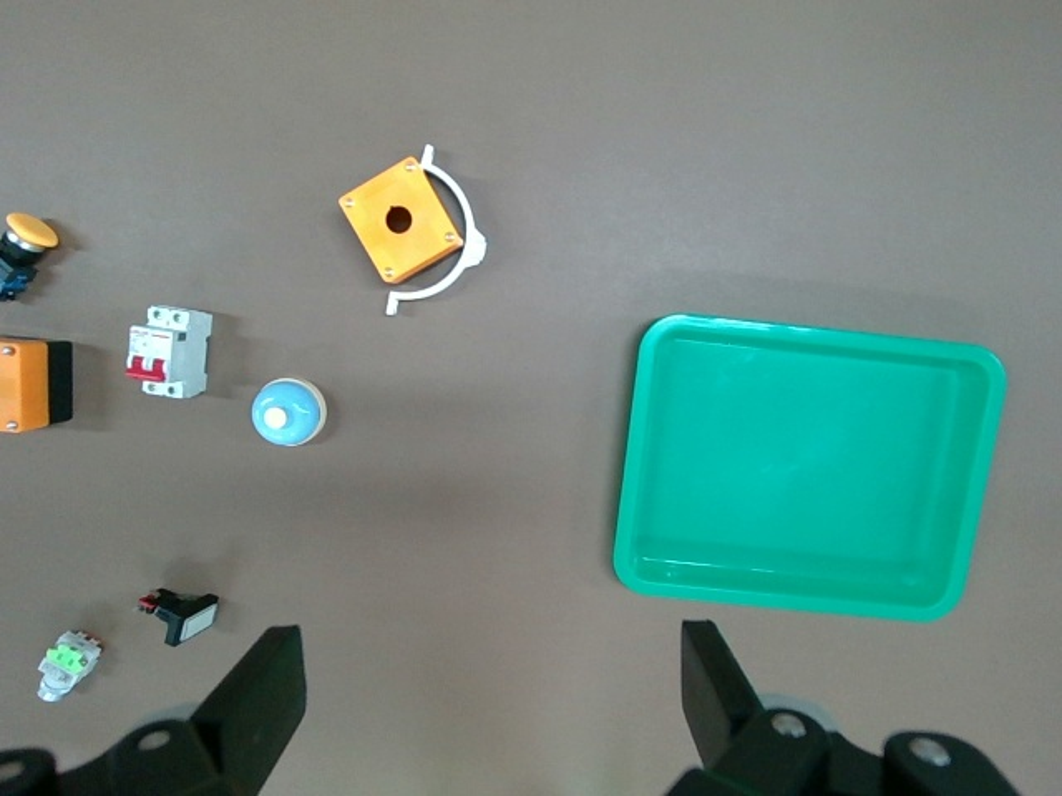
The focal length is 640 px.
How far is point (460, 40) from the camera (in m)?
0.558
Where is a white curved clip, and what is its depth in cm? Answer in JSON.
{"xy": [473, 252], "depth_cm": 57.0}
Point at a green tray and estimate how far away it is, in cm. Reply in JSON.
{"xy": [805, 471], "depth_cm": 60.9}
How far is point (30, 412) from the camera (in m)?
0.555
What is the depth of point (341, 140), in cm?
57.1
